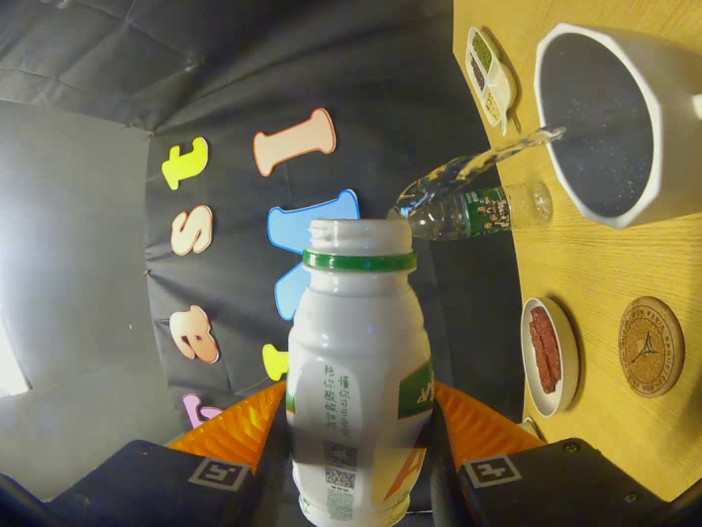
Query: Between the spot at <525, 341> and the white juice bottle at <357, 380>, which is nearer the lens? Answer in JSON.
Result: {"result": "white juice bottle at <357, 380>"}
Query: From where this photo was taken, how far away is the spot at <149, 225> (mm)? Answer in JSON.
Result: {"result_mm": 1220}
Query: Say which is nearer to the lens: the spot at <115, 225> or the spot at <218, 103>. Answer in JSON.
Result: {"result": "spot at <218, 103>"}
